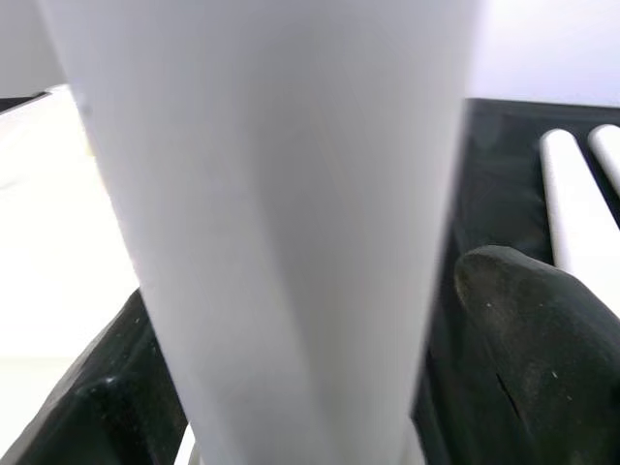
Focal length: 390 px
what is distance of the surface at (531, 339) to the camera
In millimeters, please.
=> It's 70 mm away.
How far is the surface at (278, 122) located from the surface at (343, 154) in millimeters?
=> 13 mm or so.
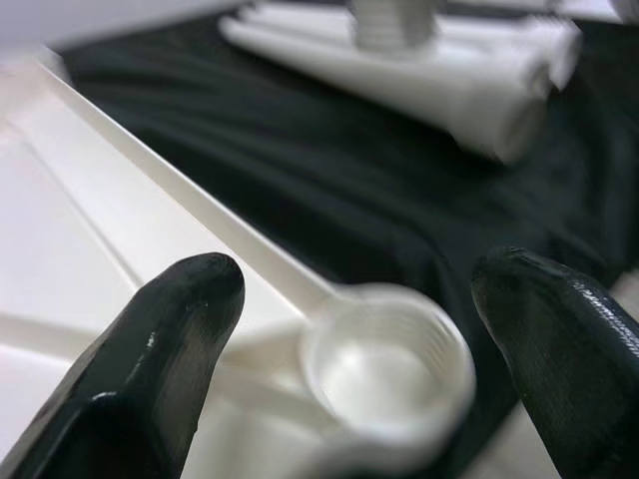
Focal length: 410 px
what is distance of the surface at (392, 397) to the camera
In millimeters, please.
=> It's 148 mm away.
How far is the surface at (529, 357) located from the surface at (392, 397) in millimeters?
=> 79 mm or so.
